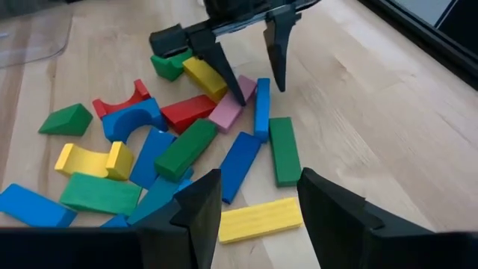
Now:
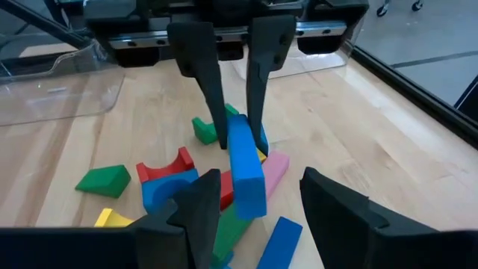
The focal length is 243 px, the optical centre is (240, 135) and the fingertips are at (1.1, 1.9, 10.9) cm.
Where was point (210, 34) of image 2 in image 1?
out of view
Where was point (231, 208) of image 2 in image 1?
[189, 131]
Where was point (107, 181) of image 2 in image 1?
[67, 119]
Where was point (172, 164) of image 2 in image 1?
[131, 97]
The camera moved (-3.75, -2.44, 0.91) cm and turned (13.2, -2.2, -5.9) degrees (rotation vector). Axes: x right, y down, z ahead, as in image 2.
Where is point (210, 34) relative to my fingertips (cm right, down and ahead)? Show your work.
Same point in image 1: out of view, so can't triangulate
Depth ~ 14.7 cm
Right of the camera = (x - centre x) * depth / focal length = (210 - 240) * 14.7 / 243 = -1.8 cm
Down from the camera = (y - centre y) * depth / focal length = (34 - 135) * 14.7 / 243 = -6.1 cm
Offset = (right, down, depth) - fingertips = (-1.8, -6.1, 14.7) - (1.1, 1.9, 10.9) = (-2.9, -8.0, 3.8) cm
Between the fingers? no
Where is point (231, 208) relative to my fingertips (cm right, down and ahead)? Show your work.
Same point in image 1: (189, 131)
Lens distortion: small
With the camera's turn undone = (189, 131) rotated by (-13.2, 2.2, 5.9) degrees = (196, 183)
Disparity in x = 196 - 231 = -35 px
Pixels from centre = 196 - 240 = -44 px
Depth = (focal length * move right - pixels from centre * move ahead) / disparity = (243 * (-3.75) - (-44) * 0.91) / (-35) = (-911.25 - (-40.04)) / (-35) = -871.21 / (-35) = 24.9 cm
Right of the camera = (x - centre x) * depth / focal length = (231 - 240) * 24.9 / 243 = -0.9 cm
Down from the camera = (y - centre y) * depth / focal length = (208 - 135) * 24.9 / 243 = 7.5 cm
Offset = (right, down, depth) - fingertips = (-0.9, 7.5, 24.9) - (1.1, 1.9, 10.9) = (-2.0, 5.6, 14.0) cm
Between the fingers? no
